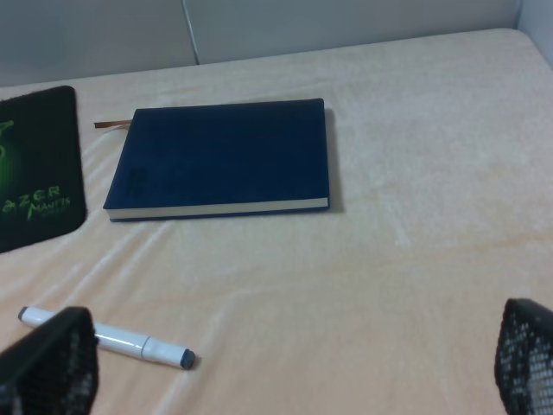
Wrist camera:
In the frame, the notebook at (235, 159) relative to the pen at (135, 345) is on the right.
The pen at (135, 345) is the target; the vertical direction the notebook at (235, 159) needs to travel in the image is down.
